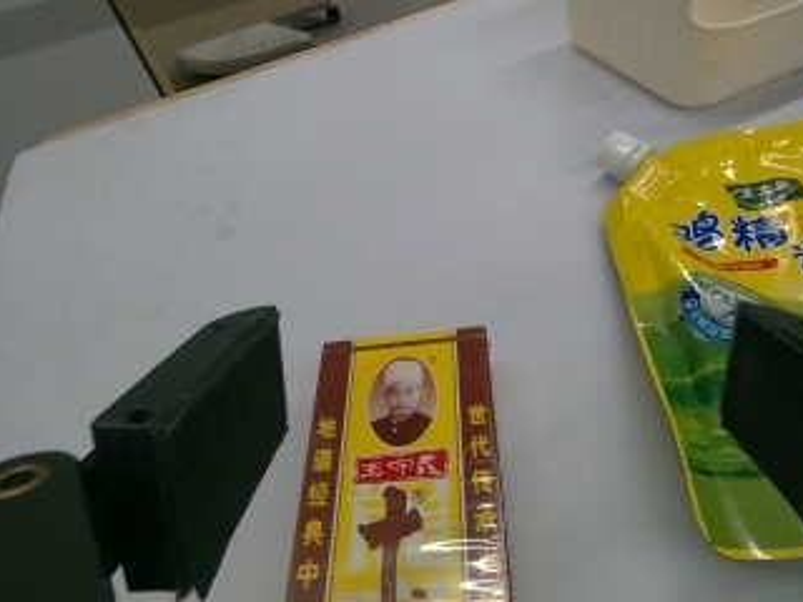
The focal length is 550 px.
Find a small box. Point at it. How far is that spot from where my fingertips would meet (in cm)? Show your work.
Where the fingertips would meet: at (496, 332), depth ≈ 11.2 cm
Small box: at (400, 525), depth ≈ 14.7 cm
Ahead = object depth − fingertip depth = 14.7 − 11.2 = 3.5 cm
Right of the fingertips ≈ -2.3 cm
Down from the fingertips ≈ 5.4 cm
Total distance = √(ahead² + right² + down²) = √(3.5² + (-2.3)² + 5.4²) = 6.8 cm
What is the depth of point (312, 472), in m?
0.16
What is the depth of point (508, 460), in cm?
18.0
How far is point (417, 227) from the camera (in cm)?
26.5
